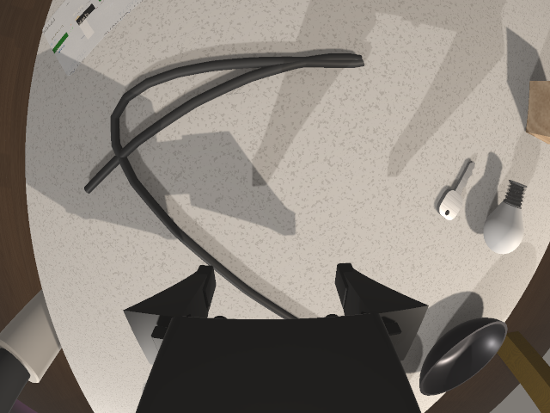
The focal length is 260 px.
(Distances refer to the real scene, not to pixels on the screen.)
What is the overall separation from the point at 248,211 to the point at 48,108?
0.154 meters

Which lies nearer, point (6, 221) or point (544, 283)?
point (6, 221)

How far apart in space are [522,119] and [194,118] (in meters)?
0.240

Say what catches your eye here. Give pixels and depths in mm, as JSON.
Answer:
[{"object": "bulb", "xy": [506, 222], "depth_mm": 131}, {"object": "card", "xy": [82, 27], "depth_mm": 103}, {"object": "key", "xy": [454, 196], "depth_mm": 147}, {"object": "bowl", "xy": [461, 355], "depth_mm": 206}]

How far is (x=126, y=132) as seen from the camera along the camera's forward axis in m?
0.129

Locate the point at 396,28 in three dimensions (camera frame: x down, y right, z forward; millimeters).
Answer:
(-102, 70, 115)

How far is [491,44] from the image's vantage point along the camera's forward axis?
114 millimetres

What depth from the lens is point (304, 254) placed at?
159 millimetres

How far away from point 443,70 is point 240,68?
12.2cm

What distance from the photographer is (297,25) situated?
115 mm

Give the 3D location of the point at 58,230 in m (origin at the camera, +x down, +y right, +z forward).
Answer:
(0.018, -0.160, 0.147)

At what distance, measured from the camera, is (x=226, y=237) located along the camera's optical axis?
6.01 inches

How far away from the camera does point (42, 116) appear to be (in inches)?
4.72

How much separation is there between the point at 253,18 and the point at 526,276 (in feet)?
1.136

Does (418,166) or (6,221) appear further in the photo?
(6,221)

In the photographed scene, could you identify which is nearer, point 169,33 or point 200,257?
point 169,33

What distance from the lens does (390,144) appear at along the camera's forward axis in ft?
0.453

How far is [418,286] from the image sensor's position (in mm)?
174
